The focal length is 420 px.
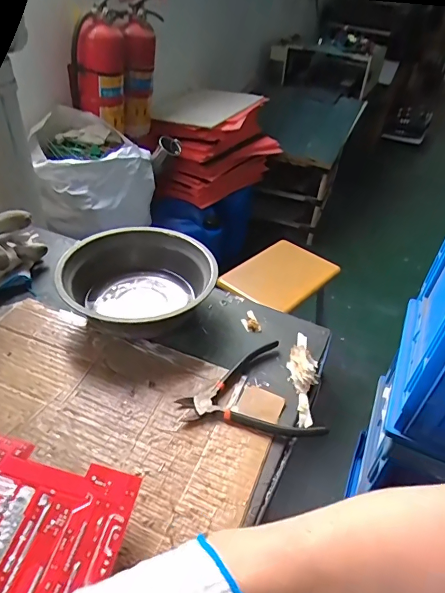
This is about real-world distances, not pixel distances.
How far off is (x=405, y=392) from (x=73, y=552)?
51.1 cm

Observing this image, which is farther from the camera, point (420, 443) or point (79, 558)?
point (420, 443)

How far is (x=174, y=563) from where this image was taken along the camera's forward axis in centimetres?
23.4

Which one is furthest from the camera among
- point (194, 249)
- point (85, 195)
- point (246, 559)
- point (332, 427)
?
point (332, 427)

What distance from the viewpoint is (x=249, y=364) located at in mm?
485

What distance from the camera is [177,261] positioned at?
57.8cm

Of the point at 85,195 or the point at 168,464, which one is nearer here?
the point at 168,464

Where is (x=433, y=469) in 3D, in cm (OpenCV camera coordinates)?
(32.7, 26.7, 64.6)

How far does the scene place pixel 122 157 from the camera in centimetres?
100.0

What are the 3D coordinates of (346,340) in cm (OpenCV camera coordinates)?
(47.8, 16.9, 160.3)

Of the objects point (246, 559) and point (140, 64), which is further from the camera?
point (140, 64)

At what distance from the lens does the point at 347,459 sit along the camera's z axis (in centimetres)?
128.8

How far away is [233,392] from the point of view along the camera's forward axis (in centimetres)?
45.1

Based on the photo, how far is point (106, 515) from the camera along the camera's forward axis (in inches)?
12.40

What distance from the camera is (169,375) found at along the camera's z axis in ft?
1.511

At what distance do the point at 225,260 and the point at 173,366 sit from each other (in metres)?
1.170

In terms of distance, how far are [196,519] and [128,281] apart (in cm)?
31.8

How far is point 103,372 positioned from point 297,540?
0.282m

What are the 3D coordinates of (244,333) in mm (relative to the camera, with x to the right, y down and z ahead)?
(28, 46, 528)

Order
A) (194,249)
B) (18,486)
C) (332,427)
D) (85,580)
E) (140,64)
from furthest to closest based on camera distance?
1. (332,427)
2. (140,64)
3. (194,249)
4. (18,486)
5. (85,580)

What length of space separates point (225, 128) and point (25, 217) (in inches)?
39.86

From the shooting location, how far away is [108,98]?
1113 mm

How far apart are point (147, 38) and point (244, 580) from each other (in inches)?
48.47
